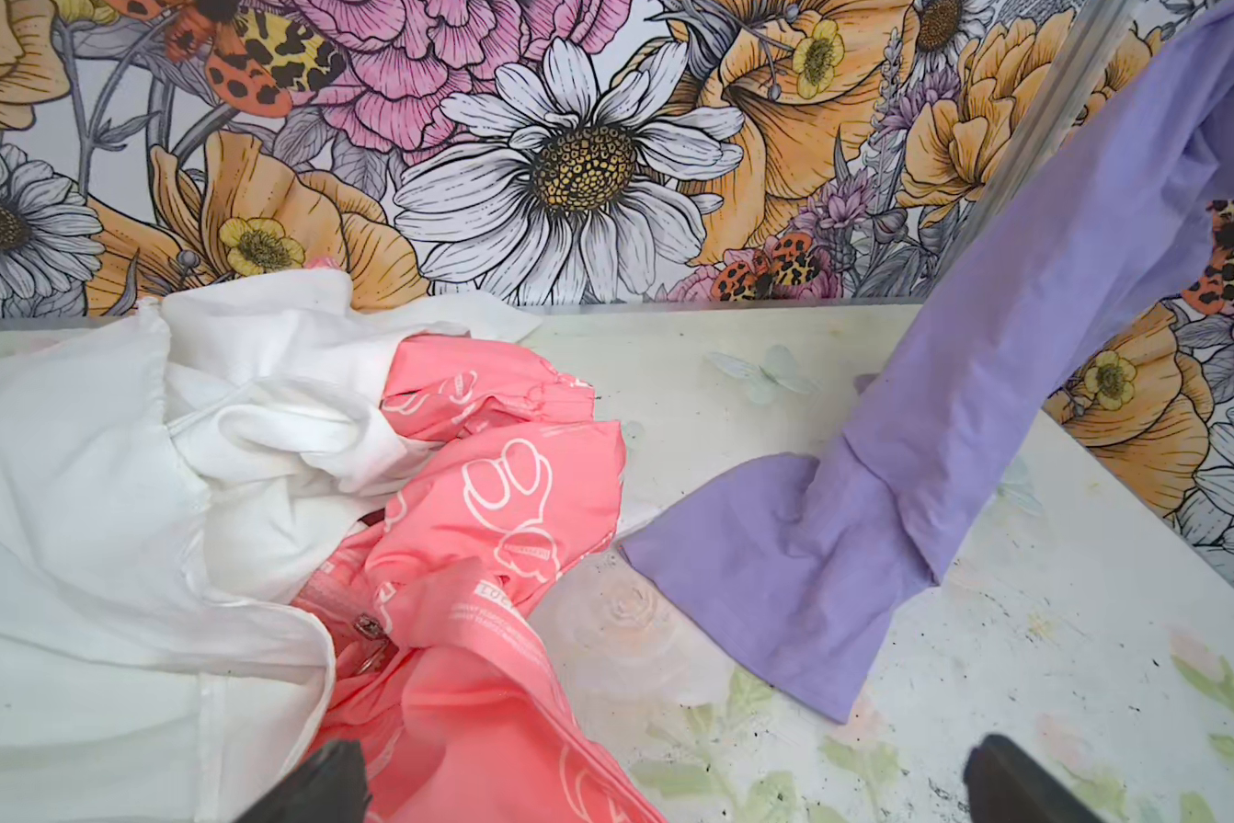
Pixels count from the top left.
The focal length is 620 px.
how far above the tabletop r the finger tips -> The drop is 0.259 m.
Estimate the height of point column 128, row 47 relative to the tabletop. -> Its height is 0.181 m.
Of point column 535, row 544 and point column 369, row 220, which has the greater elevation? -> It's point column 535, row 544.
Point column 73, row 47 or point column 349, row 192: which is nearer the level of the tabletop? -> Point column 349, row 192 is lower.
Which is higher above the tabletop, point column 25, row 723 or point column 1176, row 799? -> It's point column 25, row 723.
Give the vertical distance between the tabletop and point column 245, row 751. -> It's 0.107 m up.
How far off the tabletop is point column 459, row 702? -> It's 0.147 m up.
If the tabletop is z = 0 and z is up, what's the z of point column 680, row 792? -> It's 0.000 m up.
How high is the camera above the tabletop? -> It's 0.357 m up.
